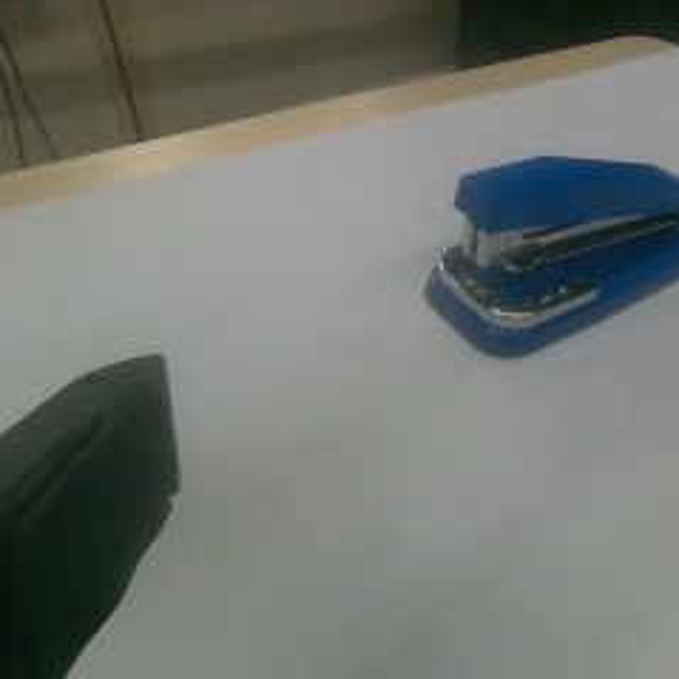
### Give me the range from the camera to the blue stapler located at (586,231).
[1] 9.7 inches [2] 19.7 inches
1

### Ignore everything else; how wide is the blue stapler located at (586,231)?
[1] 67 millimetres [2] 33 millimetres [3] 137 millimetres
1

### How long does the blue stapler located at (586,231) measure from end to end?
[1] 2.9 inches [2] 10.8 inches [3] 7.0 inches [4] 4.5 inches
4

